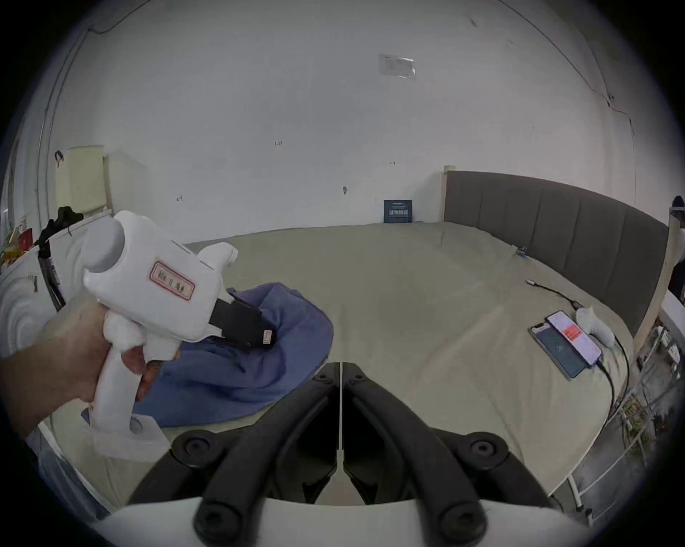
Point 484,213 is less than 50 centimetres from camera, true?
no

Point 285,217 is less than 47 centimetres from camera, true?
no

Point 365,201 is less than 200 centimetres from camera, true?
yes

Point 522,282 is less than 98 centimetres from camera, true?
yes

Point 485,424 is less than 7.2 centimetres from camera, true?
no

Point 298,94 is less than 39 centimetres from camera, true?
no

